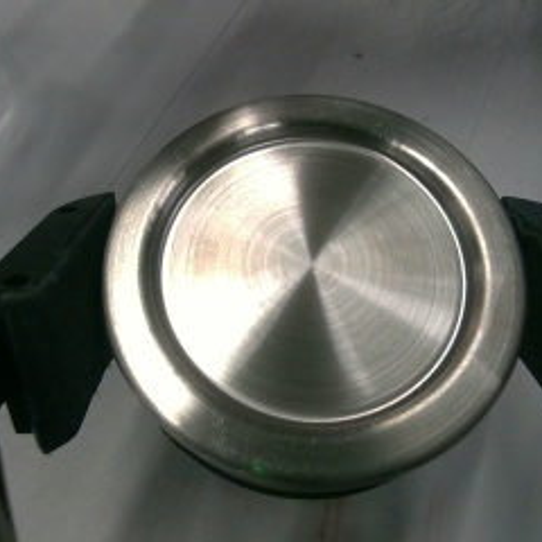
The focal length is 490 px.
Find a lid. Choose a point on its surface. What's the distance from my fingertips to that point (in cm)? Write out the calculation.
Where the fingertips would meet: at (297, 250), depth ≈ 10.8 cm
Lid: at (312, 267), depth ≈ 8.4 cm
Forward = object depth - fingertip depth = 8.4 - 10.8 = -2.4 cm
Right of the fingertips ≈ 0.2 cm
Down from the fingertips ≈ 0.4 cm
Total distance = √(forward² + right² + down²) = √((-2.4)² + 0.2² + 0.4²) = 2.4 cm
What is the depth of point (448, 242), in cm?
8.5
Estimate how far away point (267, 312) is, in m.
0.081
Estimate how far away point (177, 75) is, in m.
0.163
